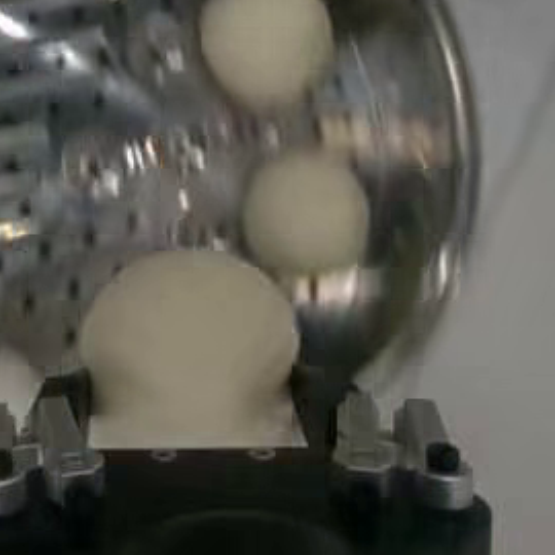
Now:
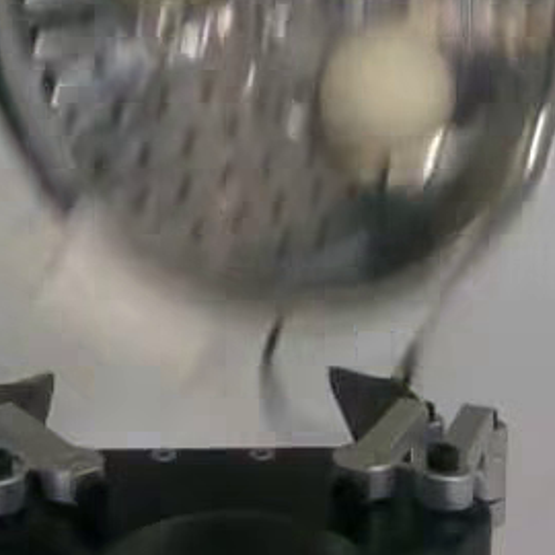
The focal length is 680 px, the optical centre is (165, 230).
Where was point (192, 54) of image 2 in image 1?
[115, 187]
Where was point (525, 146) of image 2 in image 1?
[438, 260]
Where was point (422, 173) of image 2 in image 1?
[348, 290]
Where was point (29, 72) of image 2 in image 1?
out of view
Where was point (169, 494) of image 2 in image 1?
on the gripper
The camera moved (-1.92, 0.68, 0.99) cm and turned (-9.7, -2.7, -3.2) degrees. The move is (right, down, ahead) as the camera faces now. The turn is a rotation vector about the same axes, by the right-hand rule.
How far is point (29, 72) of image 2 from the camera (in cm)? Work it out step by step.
Same point in image 1: out of view, so can't triangulate
Estimated depth ≈ 31.0 cm
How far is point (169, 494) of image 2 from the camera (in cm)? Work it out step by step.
Same point in image 1: it moves with the camera, so can't triangulate
Estimated depth ≈ 15.0 cm
